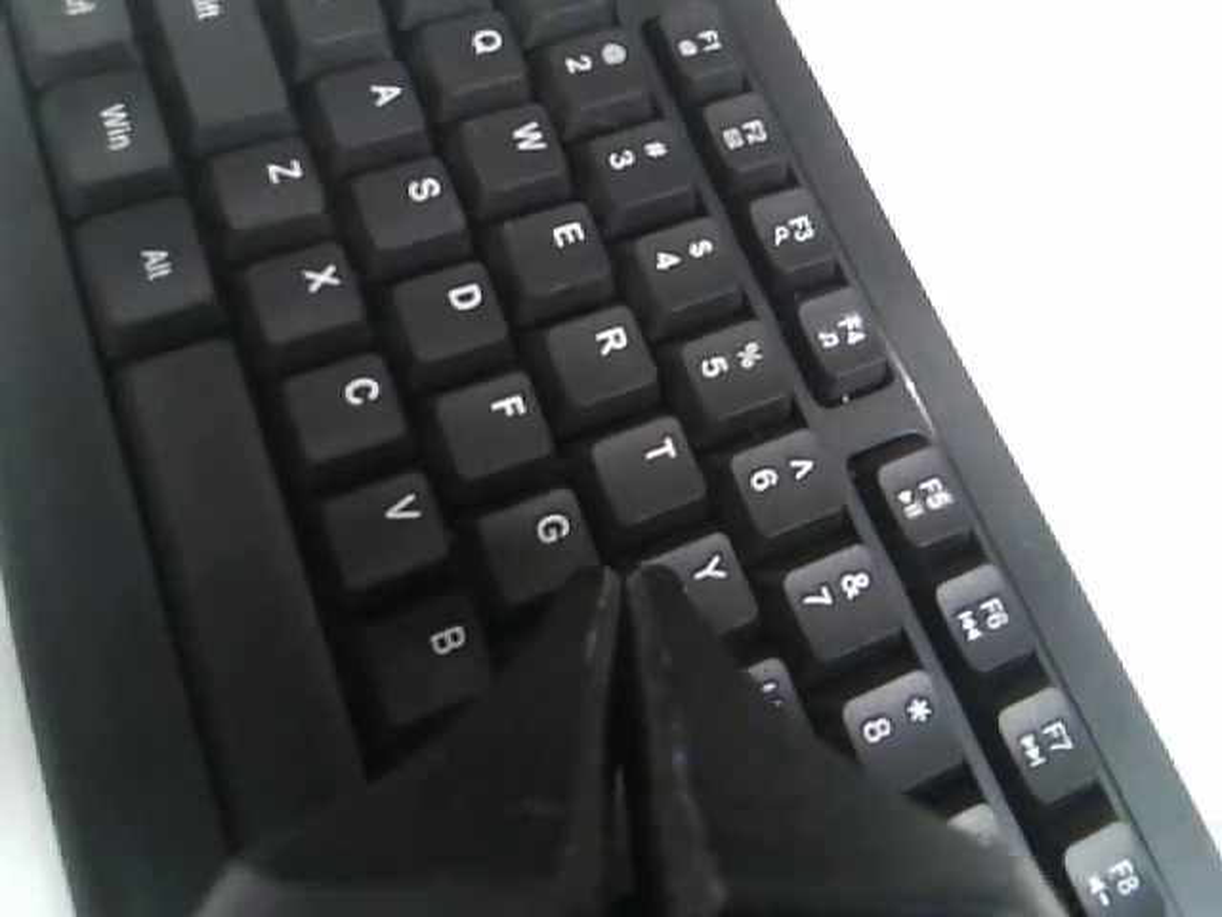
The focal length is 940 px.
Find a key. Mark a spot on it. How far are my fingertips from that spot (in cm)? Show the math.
Where the fingertips would meet: at (622, 685), depth ≈ 12.0 cm
Key: at (142, 258), depth ≈ 13.7 cm
Forward = object depth - fingertip depth = 13.7 - 12.0 = 1.7 cm
Right of the fingertips ≈ -6.9 cm
Down from the fingertips ≈ -5.7 cm
Total distance = √(forward² + right² + down²) = √(1.7² + (-6.9)² + (-5.7)²) = 9.1 cm
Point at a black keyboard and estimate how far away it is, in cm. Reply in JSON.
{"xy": [417, 310], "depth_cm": 14.0}
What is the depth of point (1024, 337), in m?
0.178
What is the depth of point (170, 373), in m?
0.133
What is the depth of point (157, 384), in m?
0.133
